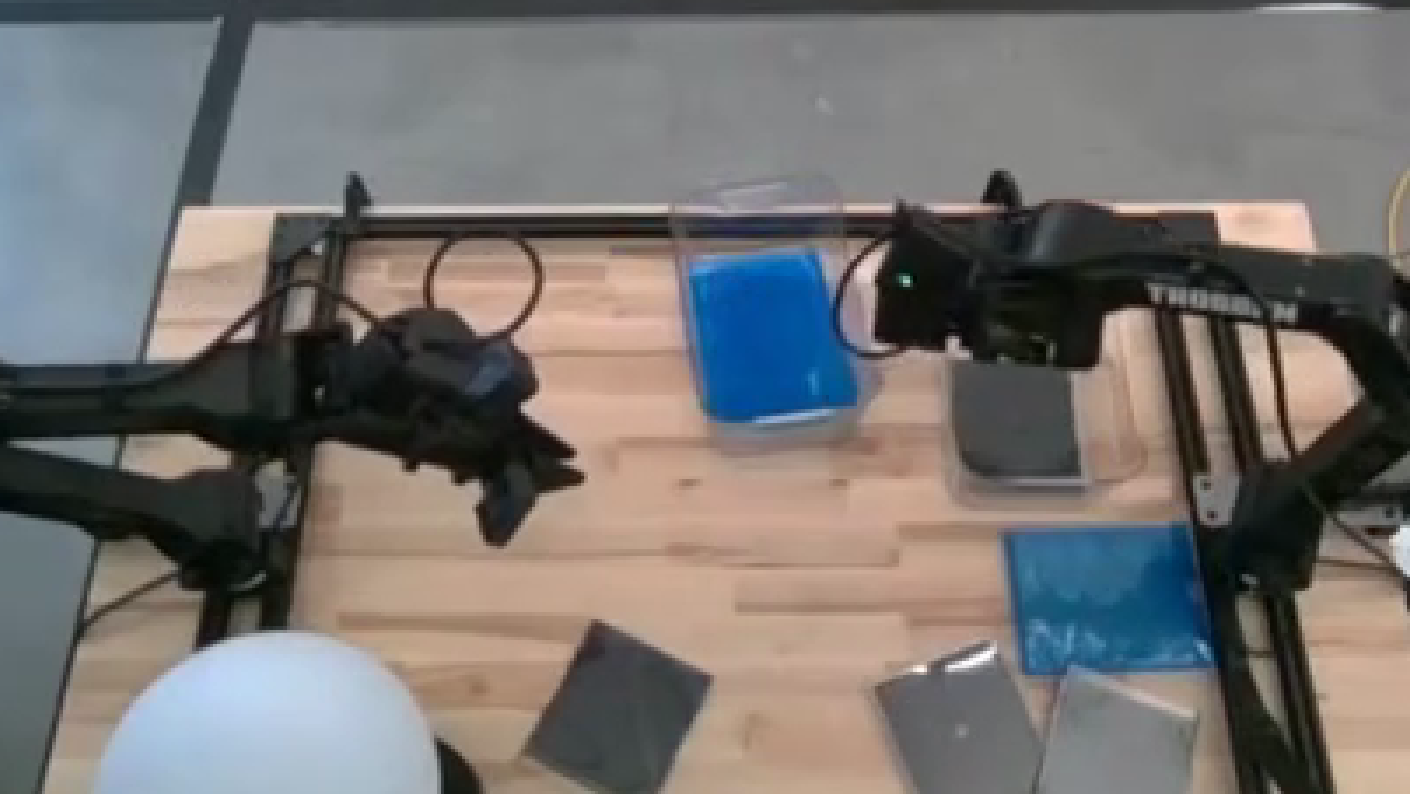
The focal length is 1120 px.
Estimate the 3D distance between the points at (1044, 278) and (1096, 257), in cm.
3.6
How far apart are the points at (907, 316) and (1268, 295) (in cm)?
29.6
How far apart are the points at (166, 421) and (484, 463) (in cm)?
22.0
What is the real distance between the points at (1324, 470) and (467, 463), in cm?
63.1
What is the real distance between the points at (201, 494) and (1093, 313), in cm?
69.3
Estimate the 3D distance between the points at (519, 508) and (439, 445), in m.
0.08
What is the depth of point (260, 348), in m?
0.75
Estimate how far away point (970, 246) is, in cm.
79.9
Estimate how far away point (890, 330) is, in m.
0.92
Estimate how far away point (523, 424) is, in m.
0.90
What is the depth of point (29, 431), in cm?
70.1
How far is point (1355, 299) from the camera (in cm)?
65.9
